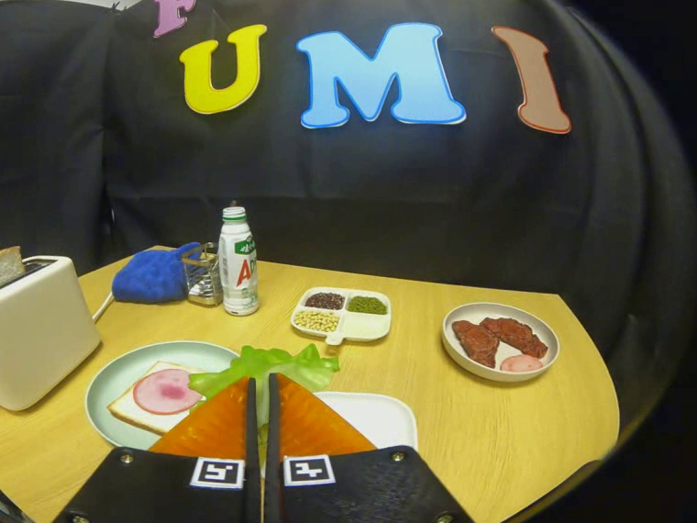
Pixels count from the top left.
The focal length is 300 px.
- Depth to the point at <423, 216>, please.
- 23.4 in
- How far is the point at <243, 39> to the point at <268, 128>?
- 13.0 in
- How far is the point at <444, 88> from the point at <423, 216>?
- 12.1 in
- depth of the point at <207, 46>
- 22.7 in
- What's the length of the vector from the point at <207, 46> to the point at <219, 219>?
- 24.1 in
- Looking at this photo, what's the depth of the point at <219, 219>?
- 29.3 in
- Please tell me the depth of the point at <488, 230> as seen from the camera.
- 22.4 in
